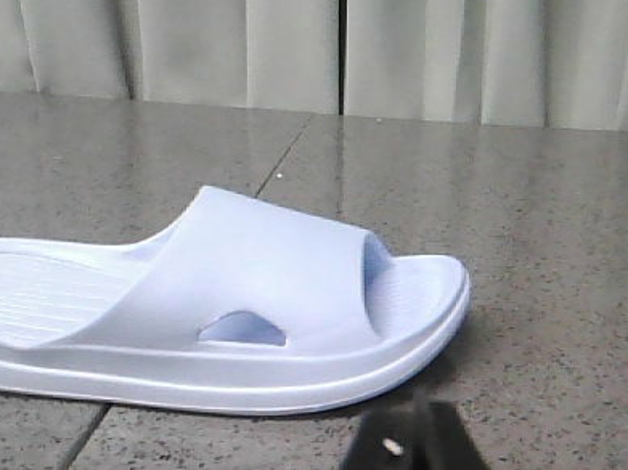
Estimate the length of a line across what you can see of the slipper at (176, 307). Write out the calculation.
True size ≈ 7.9 cm
Edges: (166, 408), (186, 207)
Size in the image = √((186 - 166)² + (408 - 207)²) = 202 px
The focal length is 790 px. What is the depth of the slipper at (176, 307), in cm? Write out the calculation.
Depth = focal length × true size / size in the image = 790 × 7.9 / 202 = 30.9 cm
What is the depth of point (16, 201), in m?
0.484
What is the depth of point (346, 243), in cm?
32.9
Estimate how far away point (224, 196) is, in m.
0.332
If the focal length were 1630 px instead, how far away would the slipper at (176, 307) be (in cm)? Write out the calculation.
Depth = focal length × true size / size in the image = 1630 × 7.9 / 202 = 63.7 cm
